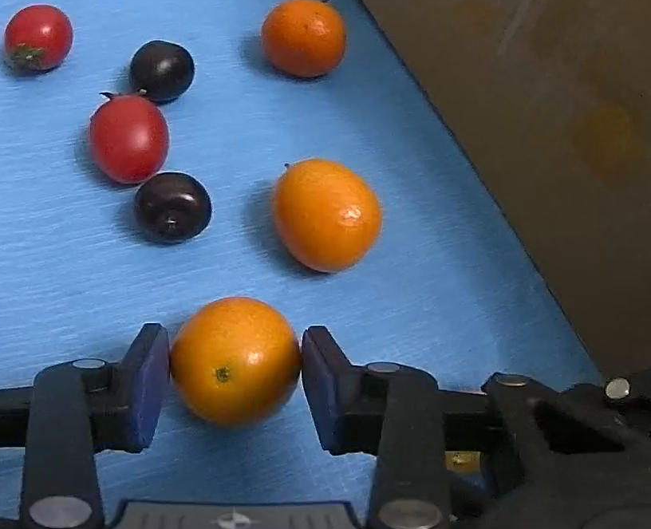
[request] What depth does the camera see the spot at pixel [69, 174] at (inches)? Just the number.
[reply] 8.5
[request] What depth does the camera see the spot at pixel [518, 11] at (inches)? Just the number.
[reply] 8.3
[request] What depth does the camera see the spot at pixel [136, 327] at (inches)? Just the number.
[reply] 7.5
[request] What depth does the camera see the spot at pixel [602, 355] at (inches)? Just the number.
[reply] 8.7
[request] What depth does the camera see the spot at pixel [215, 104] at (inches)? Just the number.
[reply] 9.9
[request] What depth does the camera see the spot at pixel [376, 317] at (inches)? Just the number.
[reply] 8.6
